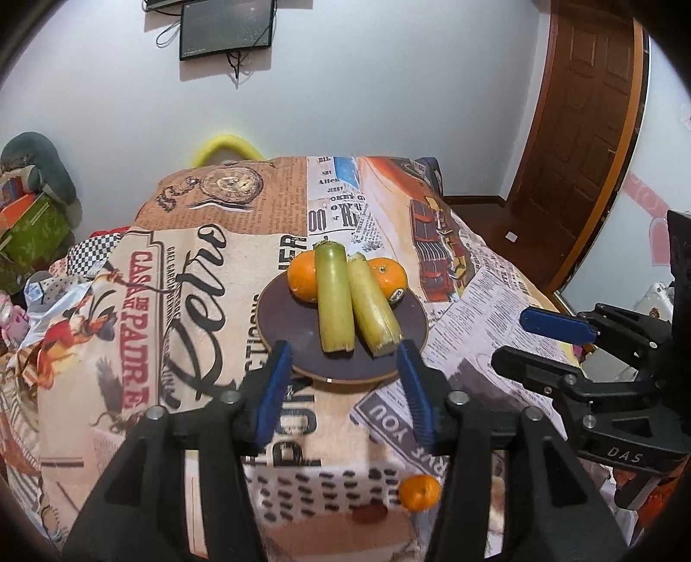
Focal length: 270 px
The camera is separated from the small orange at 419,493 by 14.9 cm.
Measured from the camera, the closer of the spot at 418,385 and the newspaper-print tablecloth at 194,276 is the spot at 418,385.
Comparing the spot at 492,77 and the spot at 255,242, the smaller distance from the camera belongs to the spot at 255,242.
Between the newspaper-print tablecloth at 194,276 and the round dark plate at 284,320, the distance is 13.7 cm.
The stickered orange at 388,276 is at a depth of 30.7 cm.
